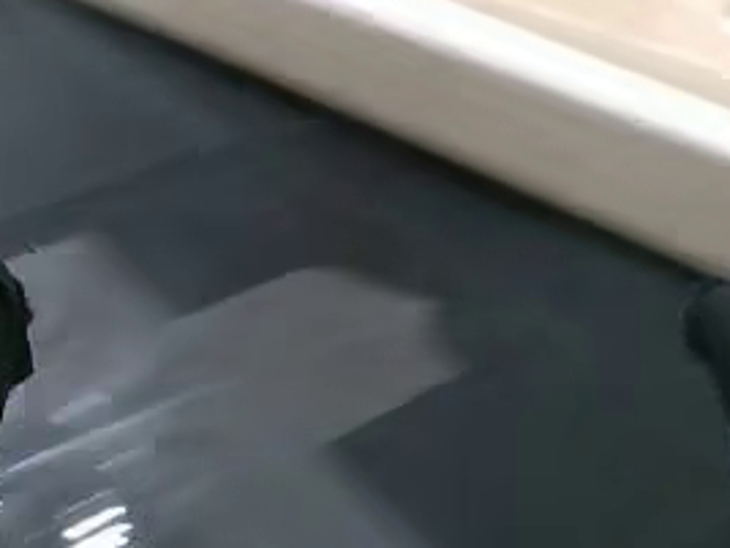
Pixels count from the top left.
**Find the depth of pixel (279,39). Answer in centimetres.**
~37.8 cm

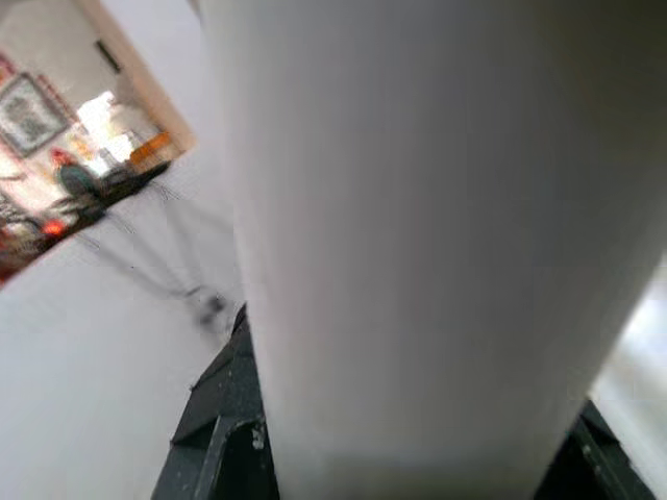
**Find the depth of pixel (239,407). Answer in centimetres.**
~6.2 cm

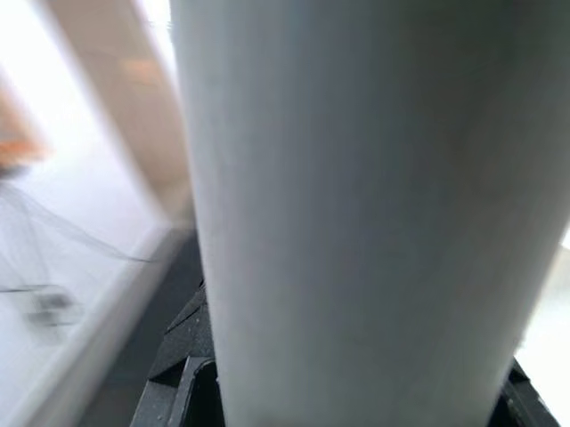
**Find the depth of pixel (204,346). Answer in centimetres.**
~6.5 cm

